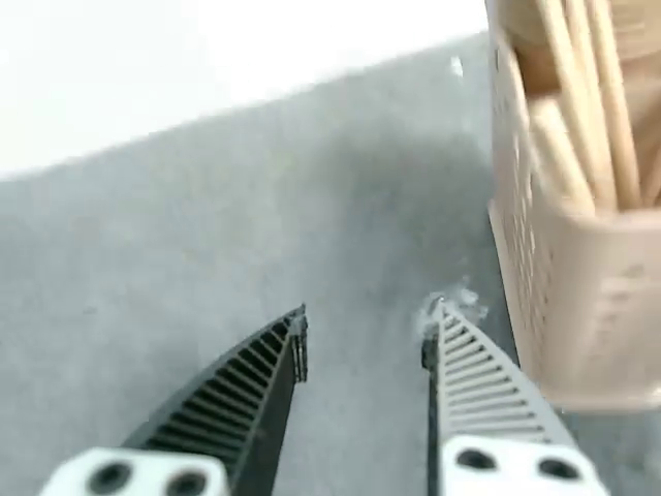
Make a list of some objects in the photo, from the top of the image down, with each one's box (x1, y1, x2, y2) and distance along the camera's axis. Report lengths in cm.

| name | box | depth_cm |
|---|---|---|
| wooden stick | [585, 0, 641, 210] | 15.7 |
| wooden stick | [537, 0, 617, 211] | 15.4 |
| wooden stick | [565, 0, 612, 167] | 14.1 |
| beige plastic basket | [490, 17, 661, 410] | 15.3 |

